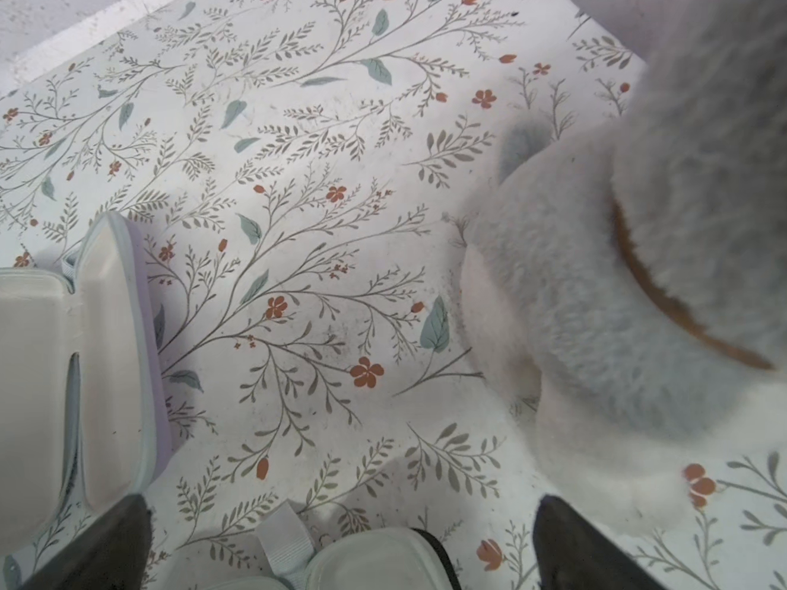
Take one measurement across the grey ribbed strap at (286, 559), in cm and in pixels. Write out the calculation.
Actual span ≈ 2.5 cm
Edge pixels: (271, 567), (314, 547)
Apparent span = √((314 − 271)² + (567 − 547)²) = 47 px
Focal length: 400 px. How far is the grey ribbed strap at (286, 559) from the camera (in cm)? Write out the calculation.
Depth = focal length × actual span ÷ apparent span = 400 × 2.5 ÷ 47 = 21.3 cm
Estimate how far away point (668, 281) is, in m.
0.100
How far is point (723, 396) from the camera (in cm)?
10.9
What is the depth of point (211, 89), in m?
0.374
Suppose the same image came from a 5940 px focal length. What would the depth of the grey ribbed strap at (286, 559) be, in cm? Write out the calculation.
Depth = focal length × actual span ÷ apparent span = 5940 × 2.5 ÷ 47 = 316.0 cm
